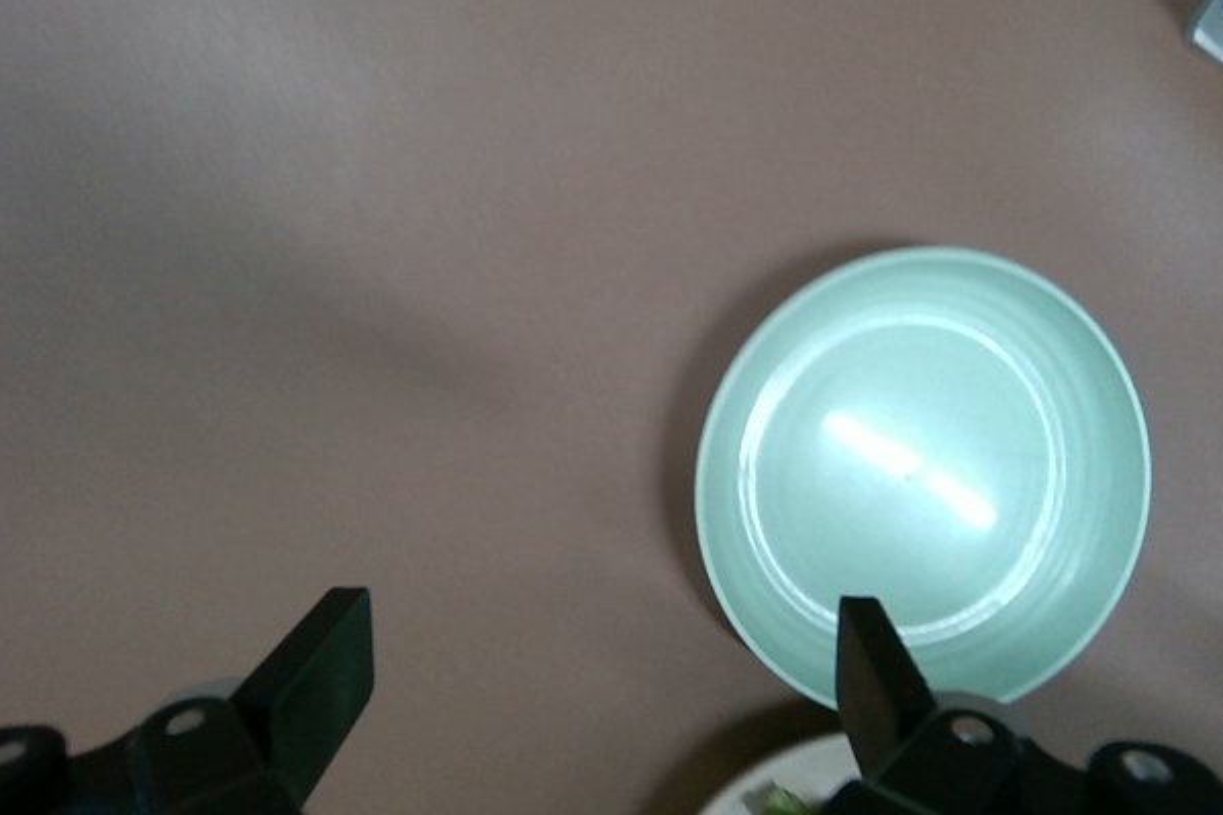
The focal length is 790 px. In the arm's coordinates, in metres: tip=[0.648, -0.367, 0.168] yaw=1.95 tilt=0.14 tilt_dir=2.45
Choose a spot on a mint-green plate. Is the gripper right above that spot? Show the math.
Mint-green plate: at (923, 446)
Spot straight below the gripper: (580, 473)
Error right in the image ~ 0.149 m
Error up in the image ~ 0.007 m
Image right, in the arm's axes = (cos(yaw), sin(yaw)) = (cos(1.95), sin(1.95)) = (-0.370, 0.929)
Image up, in the arm's axes = (-sin(yaw), cos(yaw)) = (-0.929, -0.370)
Move = error right * image right + error up * image up = 0.149 * (-0.370, 0.929) + 0.007 * (-0.929, -0.370) = (-0.062, 0.136) m
Goal = tip + move = (0.648, -0.367) + (-0.062, 0.136) = (0.586, -0.231) m
Distance to move = sqrt((-0.062)**2 + 0.136**2) = 0.149 m
Lined up (within 0.02 m)? 0.149 >= 0.02, so no
